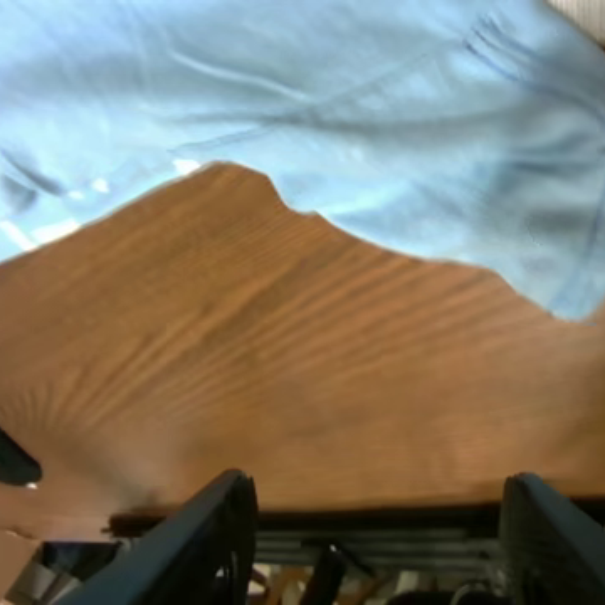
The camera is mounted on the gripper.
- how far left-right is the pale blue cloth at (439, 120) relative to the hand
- 2.1 cm to the right
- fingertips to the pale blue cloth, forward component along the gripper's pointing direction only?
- 12.6 cm
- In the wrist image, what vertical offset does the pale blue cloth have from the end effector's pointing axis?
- 5.0 cm up
